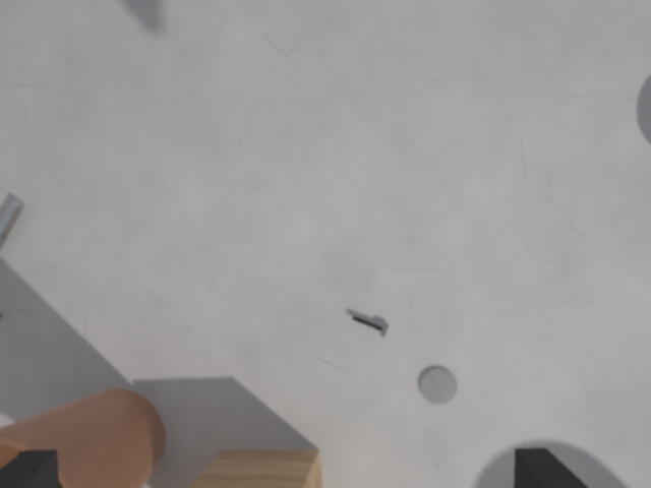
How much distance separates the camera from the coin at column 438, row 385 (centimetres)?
That's 32.7 cm.
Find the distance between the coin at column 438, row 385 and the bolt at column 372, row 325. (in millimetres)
Close to 47 mm.
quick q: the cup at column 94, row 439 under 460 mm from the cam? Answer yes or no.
yes
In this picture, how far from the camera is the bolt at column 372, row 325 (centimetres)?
32.8 cm, roughly.
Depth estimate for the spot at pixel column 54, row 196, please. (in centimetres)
35.9 cm from the camera.
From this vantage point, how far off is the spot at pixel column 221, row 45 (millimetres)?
Somewhere near 335 mm.
